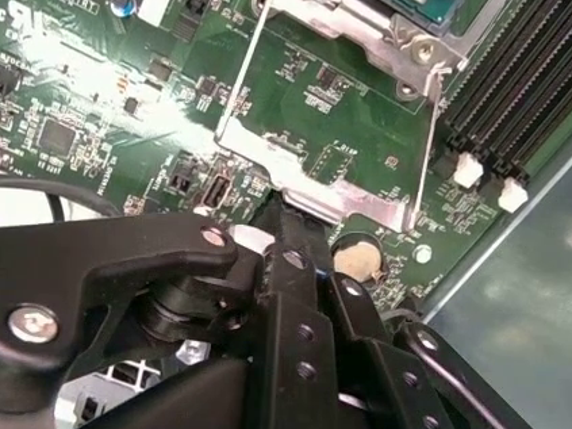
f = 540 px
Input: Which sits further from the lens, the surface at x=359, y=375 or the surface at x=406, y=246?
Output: surface at x=406, y=246
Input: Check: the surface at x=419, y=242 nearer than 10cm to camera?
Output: no
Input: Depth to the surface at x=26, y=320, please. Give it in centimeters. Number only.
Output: 6.7
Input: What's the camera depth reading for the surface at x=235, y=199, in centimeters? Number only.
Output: 20.5
